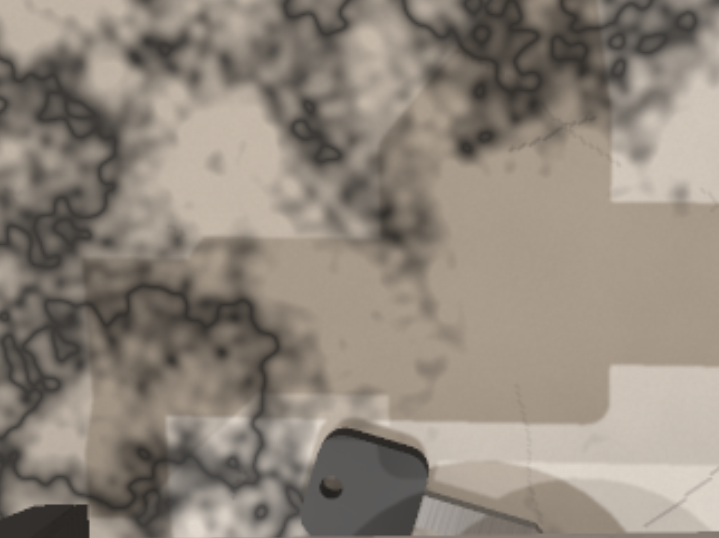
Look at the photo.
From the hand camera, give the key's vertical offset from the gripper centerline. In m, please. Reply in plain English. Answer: For the arm to point straight at the key, its up/down shift in the gripper's own frame is 0.005 m up.
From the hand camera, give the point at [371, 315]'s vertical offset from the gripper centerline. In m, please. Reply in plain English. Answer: For the arm to point straight at the point at [371, 315], its up/down shift in the gripper's own frame is 0.035 m up.
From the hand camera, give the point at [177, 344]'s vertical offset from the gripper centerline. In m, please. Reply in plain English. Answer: For the arm to point straight at the point at [177, 344], its up/down shift in the gripper's own frame is 0.030 m up.
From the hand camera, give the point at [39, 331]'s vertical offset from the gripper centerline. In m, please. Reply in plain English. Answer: For the arm to point straight at the point at [39, 331], its up/down shift in the gripper's own frame is 0.032 m up.
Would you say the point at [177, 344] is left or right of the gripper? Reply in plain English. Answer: Horizontally, the point at [177, 344] is offset from the gripper to the left.
